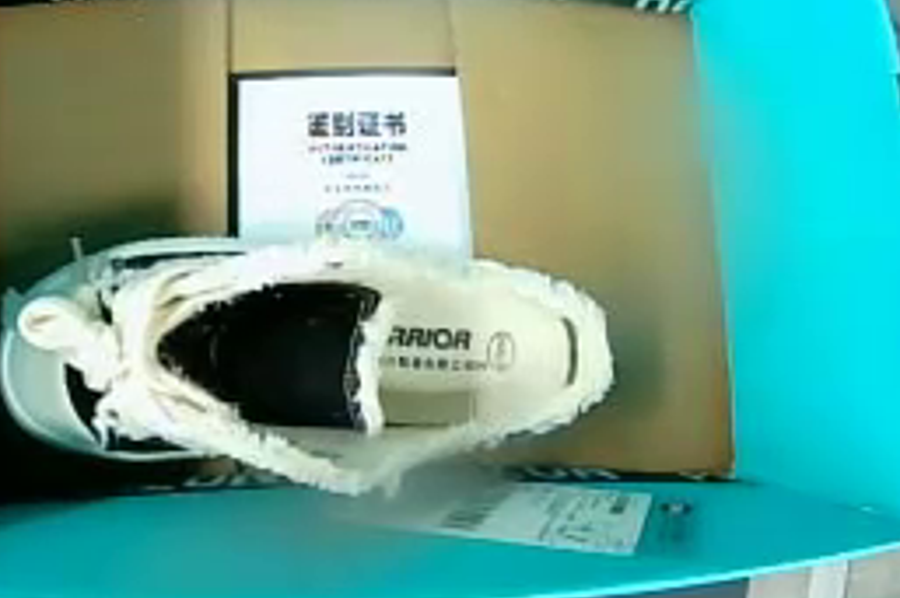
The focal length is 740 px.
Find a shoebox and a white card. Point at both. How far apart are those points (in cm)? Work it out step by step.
Shoebox: pixel (19, 54), depth ≈ 33.9 cm
White card: pixel (337, 155), depth ≈ 34.6 cm
Offset in the image plane ≈ 18.3 cm
Depth offset = 34.6 - 33.9 = 0.7 cm
Distance = sqrt(offset in the image plane^2 + depth offset^2) = sqrt(18.3^2 + 0.7^2) = 18.3 cm
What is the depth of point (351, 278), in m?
0.262
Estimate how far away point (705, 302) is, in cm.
34.5
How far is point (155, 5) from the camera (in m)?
0.341
